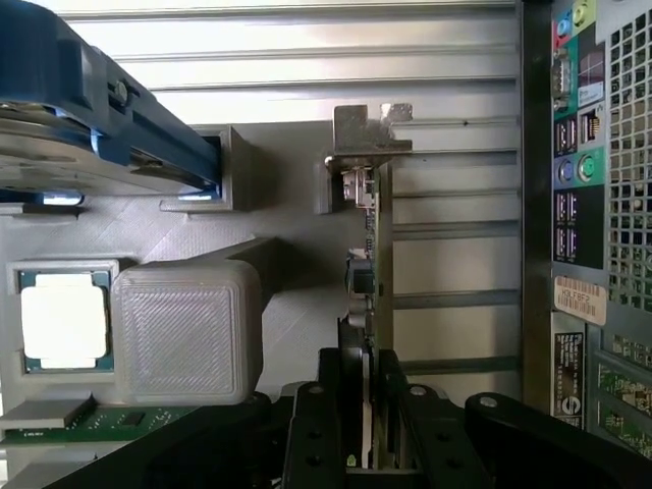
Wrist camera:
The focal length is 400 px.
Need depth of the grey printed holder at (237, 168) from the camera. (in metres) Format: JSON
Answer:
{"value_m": 0.187}
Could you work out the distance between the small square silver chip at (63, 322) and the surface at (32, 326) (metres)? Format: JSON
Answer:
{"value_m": 0.016}
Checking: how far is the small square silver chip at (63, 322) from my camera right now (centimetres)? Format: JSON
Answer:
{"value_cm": 20.1}
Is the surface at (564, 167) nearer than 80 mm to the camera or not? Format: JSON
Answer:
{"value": false}
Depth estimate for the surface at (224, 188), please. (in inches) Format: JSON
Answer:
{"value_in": 7.0}
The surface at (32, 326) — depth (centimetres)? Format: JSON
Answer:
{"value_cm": 20.1}
